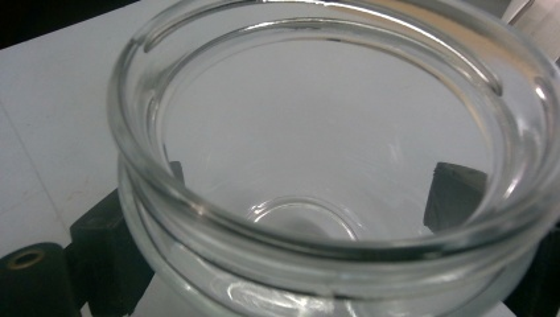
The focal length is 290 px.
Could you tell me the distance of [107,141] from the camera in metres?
0.23

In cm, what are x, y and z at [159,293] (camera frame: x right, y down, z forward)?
(-6.3, 7.2, 15.0)

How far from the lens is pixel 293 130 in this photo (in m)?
0.23

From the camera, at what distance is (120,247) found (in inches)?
2.49

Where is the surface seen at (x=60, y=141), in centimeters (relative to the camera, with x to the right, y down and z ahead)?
(-17.8, -1.3, 23.1)

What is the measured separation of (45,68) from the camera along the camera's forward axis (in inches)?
11.71

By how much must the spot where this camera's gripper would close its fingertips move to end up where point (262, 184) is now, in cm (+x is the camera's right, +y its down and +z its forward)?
(-2.2, 1.3, 9.8)

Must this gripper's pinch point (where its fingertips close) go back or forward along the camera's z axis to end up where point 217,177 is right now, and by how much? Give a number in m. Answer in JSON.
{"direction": "forward", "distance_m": 0.097}

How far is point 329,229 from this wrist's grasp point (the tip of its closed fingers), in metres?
0.09

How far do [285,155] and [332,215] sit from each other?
0.06 m

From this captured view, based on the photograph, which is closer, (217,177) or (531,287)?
(531,287)

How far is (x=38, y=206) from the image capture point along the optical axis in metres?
0.19

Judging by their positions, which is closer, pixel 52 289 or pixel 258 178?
pixel 52 289

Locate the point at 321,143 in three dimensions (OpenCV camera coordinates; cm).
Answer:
(3.4, -1.2, 23.0)

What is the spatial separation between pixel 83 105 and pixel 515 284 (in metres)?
0.31

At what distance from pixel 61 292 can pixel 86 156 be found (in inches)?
7.97

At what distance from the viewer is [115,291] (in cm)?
6.2

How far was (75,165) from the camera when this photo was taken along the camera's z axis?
0.21 meters

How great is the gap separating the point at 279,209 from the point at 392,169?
0.09m

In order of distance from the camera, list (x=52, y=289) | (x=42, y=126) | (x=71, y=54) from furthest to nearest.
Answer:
(x=71, y=54)
(x=42, y=126)
(x=52, y=289)

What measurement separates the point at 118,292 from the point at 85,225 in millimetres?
17

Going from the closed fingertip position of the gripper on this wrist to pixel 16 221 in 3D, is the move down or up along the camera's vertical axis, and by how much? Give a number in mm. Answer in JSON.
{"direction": "down", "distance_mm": 35}

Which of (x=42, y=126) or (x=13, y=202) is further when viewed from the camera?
(x=42, y=126)

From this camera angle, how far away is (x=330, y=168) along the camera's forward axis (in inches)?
8.62

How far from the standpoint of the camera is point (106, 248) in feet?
0.20

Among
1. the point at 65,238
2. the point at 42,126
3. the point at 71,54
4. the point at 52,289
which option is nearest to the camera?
the point at 52,289

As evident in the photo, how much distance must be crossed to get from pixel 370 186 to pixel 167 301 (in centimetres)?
15.0
